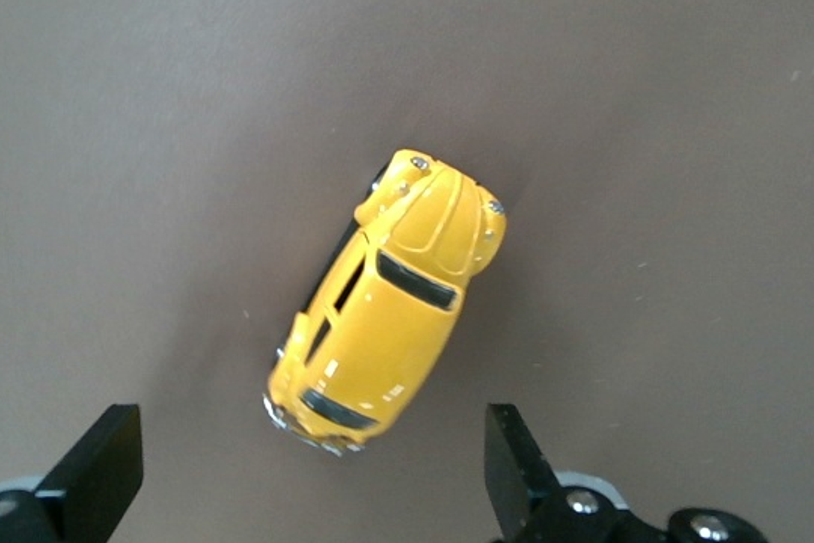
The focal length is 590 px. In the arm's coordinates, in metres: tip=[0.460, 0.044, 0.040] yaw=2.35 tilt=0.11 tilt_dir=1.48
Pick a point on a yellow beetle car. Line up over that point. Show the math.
Yellow beetle car: pixel (371, 329)
Going straight down, the gripper lands at: (314, 382)
Error right in the image ≈ 0.018 m
Error up in the image ≈ 0.018 m
Image right, in the arm's axes = (cos(yaw), sin(yaw)) = (cos(2.35), sin(2.35)) = (-0.703, 0.711)
Image up, in the arm's axes = (-sin(yaw), cos(yaw)) = (-0.711, -0.703)
Move = error right × image right + error up × image up = 0.018 × (-0.703, 0.711) + 0.018 × (-0.711, -0.703) = (-0.025, 0.000) m
New position = tip + move = (0.460, 0.044) + (-0.025, 0.000) = (0.435, 0.044) m
Distance to move = √((-0.025)² + 0.000²) = 0.025 m
Lined up before moving (within 0.02 m)? 0.025 ≥ 0.02, so no
